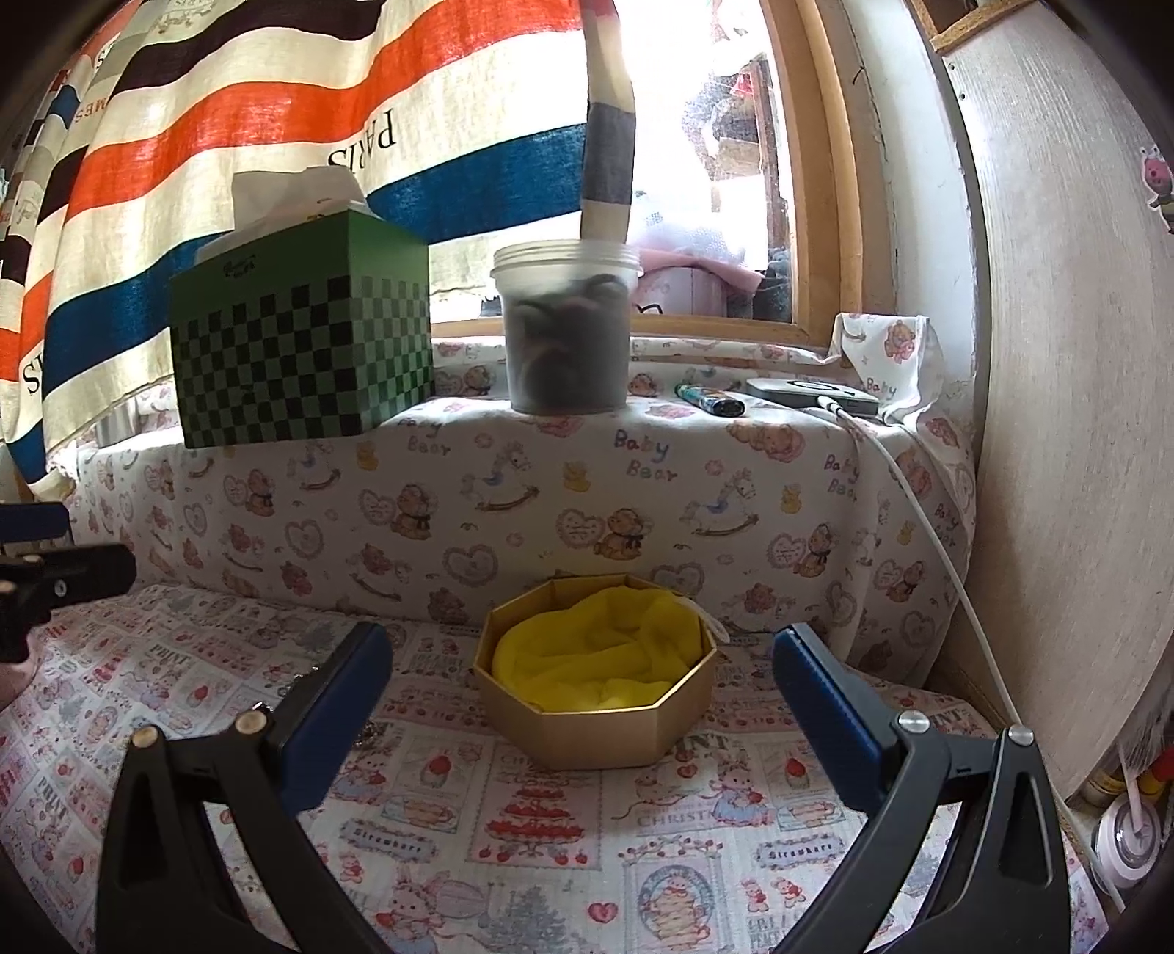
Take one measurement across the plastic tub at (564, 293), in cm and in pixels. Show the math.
Physical span ≈ 7.5 cm
Opposite edges: (505, 330), (630, 323)
Span in the image = sqrt((630 - 505)^2 + (330 - 323)^2) = 125 px
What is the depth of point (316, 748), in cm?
6.3
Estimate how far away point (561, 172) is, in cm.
23.6
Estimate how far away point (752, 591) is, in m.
0.278
